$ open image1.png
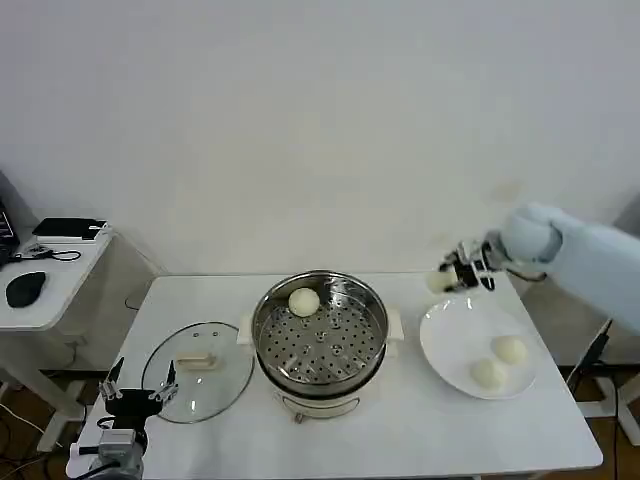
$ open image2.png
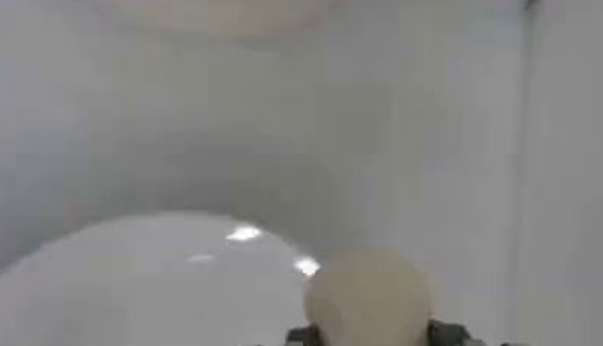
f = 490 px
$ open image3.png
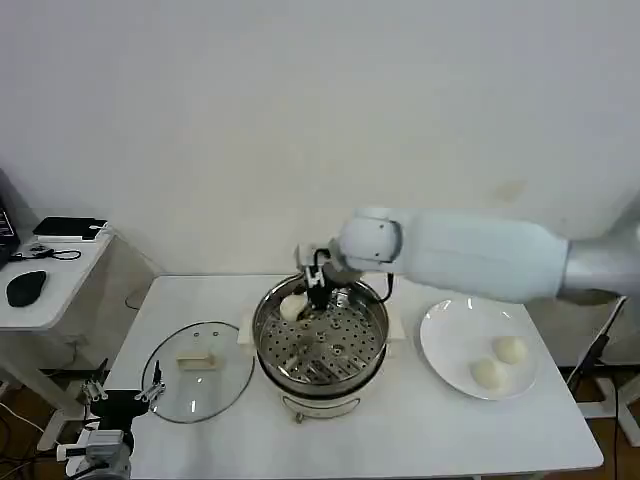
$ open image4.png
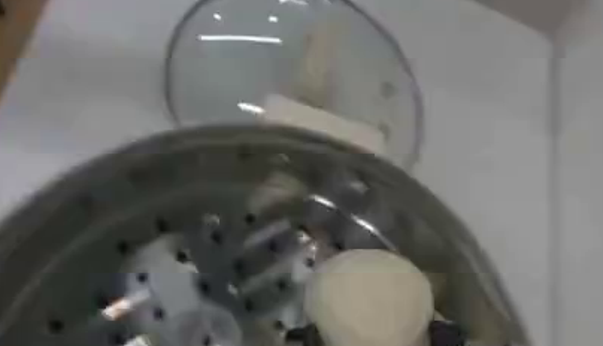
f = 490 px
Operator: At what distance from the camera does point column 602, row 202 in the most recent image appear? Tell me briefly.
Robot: 0.512m or so.
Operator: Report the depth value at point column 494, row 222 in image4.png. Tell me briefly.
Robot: Close to 0.545m.
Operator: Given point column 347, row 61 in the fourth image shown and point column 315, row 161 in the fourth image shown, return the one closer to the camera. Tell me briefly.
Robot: Point column 315, row 161 in the fourth image shown is closer.
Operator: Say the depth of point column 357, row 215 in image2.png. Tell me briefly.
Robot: Point column 357, row 215 in image2.png sits about 0.414m away.
